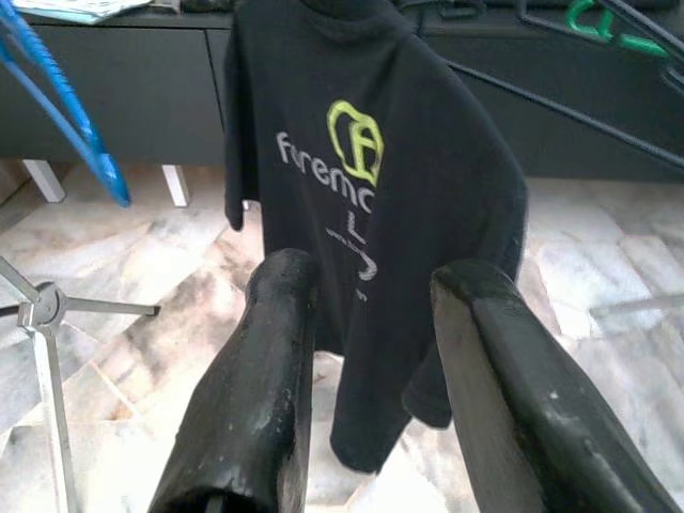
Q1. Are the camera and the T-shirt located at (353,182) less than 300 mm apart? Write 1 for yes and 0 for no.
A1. 0

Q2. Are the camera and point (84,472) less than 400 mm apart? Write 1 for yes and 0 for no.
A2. 0

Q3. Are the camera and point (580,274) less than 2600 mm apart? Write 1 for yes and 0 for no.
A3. 1

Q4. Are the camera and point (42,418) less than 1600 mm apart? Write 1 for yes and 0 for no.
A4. 1

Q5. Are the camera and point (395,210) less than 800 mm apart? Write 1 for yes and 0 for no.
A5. 1

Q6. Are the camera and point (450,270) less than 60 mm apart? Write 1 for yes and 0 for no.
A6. 0

